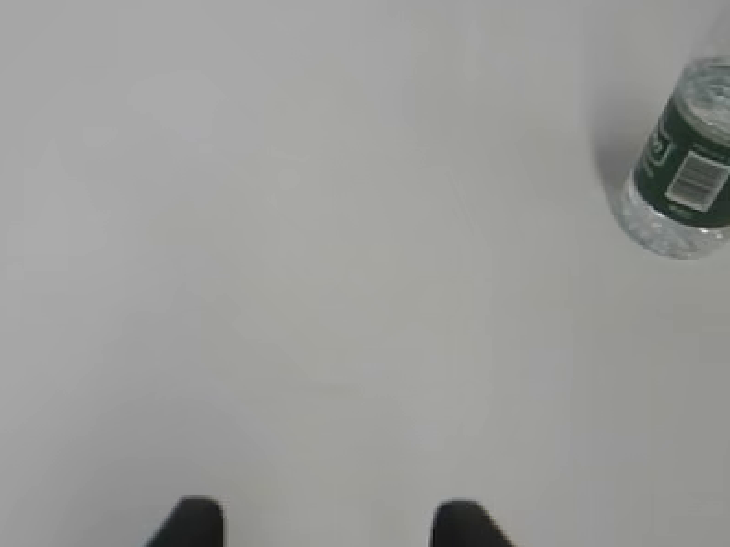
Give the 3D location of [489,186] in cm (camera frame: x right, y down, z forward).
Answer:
(6.9, -4.8, 50.7)

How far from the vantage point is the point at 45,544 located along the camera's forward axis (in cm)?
34.7

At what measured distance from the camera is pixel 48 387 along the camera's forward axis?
0.395 metres

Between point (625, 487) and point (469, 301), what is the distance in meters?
0.115

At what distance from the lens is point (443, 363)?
1.387 ft

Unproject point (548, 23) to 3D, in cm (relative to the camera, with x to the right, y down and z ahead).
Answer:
(12.2, -16.7, 62.0)

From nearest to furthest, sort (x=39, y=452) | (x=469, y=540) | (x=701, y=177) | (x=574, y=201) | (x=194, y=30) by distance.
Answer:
(x=469, y=540)
(x=39, y=452)
(x=701, y=177)
(x=574, y=201)
(x=194, y=30)

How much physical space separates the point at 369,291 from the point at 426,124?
5.39 inches

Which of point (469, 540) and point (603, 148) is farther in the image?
point (603, 148)

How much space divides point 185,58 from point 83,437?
0.275m

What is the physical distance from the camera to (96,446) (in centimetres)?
37.8

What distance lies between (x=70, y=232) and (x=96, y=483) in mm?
146

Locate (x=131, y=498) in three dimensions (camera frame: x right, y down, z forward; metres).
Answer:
(-0.095, 0.092, 0.363)

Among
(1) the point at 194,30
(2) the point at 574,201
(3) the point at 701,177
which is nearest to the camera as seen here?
(3) the point at 701,177

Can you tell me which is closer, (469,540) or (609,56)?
(469,540)

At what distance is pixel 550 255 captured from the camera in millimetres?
477

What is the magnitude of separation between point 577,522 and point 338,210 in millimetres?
202

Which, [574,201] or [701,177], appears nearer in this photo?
[701,177]

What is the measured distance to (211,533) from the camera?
105 mm

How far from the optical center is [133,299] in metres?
0.432

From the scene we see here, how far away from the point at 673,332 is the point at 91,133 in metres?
0.328

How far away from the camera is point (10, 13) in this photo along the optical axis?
1.905 feet

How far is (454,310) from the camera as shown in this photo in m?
0.445
